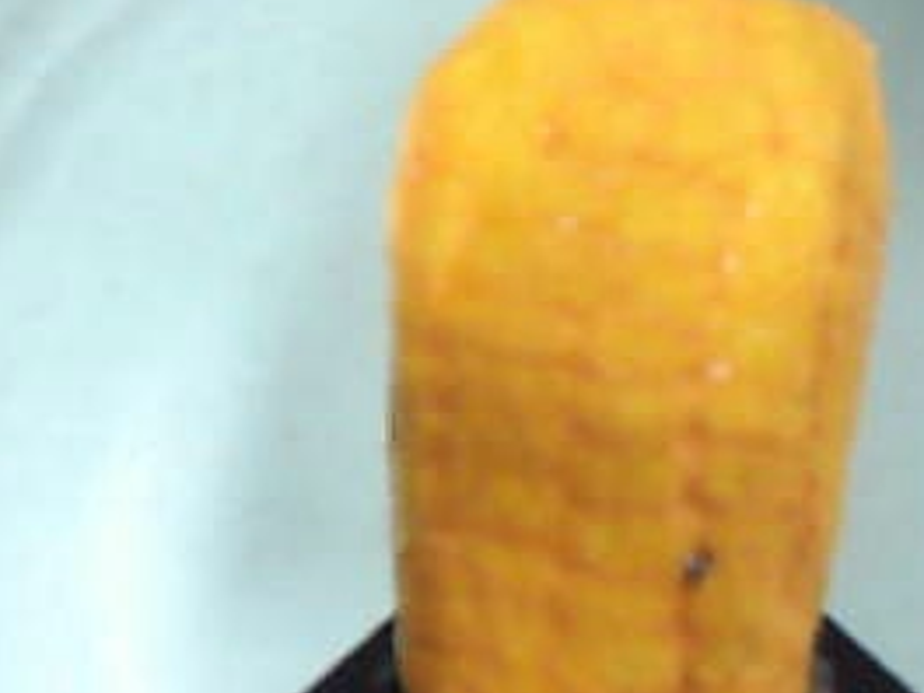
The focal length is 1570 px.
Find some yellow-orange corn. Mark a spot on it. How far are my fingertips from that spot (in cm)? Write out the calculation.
Where the fingertips would meet: pixel (604, 656), depth ≈ 13.4 cm
Yellow-orange corn: pixel (642, 173), depth ≈ 10.1 cm
Ahead = object depth - fingertip depth = 10.1 - 13.4 = -3.3 cm
Right of the fingertips ≈ 0.2 cm
Down from the fingertips ≈ -3.7 cm
Distance = sqrt(ahead^2 + right^2 + down^2) = sqrt((-3.3)^2 + 0.2^2 + (-3.7)^2) = 5.0 cm
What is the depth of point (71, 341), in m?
0.163
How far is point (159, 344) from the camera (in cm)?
16.4
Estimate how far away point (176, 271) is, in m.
0.163
